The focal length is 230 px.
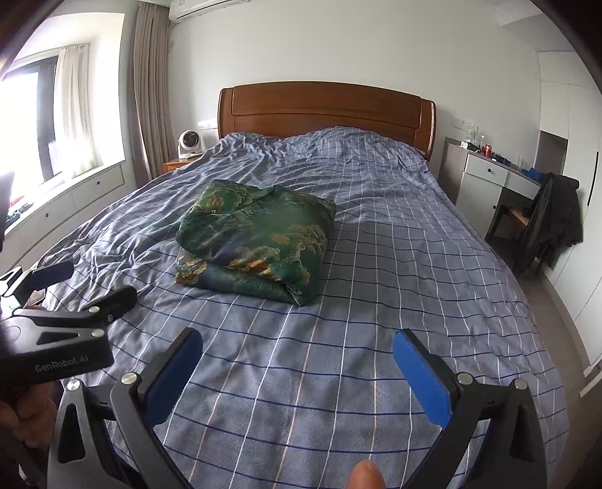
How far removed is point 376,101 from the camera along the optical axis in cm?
140.3

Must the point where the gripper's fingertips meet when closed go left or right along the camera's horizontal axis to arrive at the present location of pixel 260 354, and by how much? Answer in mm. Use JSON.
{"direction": "left", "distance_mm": 47}

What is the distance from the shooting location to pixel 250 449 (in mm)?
170

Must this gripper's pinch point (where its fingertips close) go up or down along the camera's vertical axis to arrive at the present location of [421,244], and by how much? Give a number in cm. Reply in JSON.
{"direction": "up", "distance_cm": 7.5}

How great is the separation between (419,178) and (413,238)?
0.790m

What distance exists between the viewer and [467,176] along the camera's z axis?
1249mm

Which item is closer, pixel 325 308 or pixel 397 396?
pixel 397 396

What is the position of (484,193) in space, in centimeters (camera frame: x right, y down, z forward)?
(141.3, -50.4, 126.4)

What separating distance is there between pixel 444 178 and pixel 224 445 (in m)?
2.135

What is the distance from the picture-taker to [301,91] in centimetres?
147.1

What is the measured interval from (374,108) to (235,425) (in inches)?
76.57

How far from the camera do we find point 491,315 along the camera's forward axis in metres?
0.312

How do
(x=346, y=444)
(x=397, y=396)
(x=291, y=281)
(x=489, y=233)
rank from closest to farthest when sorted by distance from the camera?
(x=346, y=444) < (x=397, y=396) < (x=291, y=281) < (x=489, y=233)

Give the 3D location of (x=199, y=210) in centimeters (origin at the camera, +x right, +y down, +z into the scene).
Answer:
(-17.4, -8.9, 38.2)

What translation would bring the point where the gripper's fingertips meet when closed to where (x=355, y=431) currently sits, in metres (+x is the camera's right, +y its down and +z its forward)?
(0.059, 0.139, 0.055)

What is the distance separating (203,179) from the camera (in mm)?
939

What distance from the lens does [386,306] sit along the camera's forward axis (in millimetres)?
337

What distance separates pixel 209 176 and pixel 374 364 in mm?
1026

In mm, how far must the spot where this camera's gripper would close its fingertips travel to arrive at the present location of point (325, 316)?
204

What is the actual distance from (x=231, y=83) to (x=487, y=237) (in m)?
2.699

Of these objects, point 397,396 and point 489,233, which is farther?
point 489,233

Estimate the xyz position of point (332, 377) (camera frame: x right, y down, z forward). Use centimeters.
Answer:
(4.0, 13.3, 23.7)

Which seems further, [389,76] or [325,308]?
[389,76]

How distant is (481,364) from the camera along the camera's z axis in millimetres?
228

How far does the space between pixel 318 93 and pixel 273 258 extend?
172.0cm

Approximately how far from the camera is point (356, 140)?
4.365 ft

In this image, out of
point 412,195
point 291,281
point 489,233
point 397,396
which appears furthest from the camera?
point 489,233
